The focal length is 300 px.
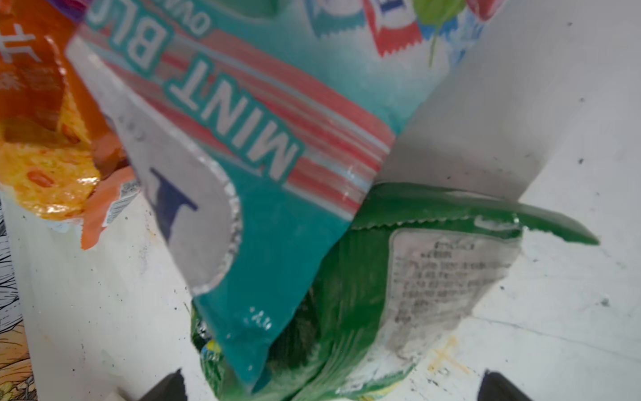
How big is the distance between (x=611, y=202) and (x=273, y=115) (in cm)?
12.2

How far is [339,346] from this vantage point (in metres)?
0.083

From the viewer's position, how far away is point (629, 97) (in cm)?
9.6

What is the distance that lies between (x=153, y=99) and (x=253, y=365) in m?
0.062

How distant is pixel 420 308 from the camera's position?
0.301ft

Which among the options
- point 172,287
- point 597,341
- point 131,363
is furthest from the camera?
point 131,363

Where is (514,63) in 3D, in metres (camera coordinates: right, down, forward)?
(0.070, -0.045, 0.107)

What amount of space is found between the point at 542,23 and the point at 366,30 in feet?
0.239

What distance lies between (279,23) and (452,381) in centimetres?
16.8

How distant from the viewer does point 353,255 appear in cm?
8.4

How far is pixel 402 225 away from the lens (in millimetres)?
88

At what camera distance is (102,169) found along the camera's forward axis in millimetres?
137

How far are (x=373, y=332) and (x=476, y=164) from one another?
0.077 meters

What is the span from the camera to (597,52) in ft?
0.317

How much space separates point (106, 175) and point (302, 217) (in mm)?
117

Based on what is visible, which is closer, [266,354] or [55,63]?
[266,354]

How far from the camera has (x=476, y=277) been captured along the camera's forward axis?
0.098 m

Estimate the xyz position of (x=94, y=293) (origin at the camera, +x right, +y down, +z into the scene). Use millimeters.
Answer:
(-221, 87, 299)

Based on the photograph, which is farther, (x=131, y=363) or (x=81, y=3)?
(x=131, y=363)

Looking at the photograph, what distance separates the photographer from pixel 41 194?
143 millimetres

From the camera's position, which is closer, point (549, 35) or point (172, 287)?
point (549, 35)

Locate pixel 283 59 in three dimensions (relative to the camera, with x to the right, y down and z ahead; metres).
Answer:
(-0.008, -0.028, 0.067)

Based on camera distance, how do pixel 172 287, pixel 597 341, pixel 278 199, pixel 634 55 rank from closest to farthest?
pixel 278 199 → pixel 634 55 → pixel 597 341 → pixel 172 287
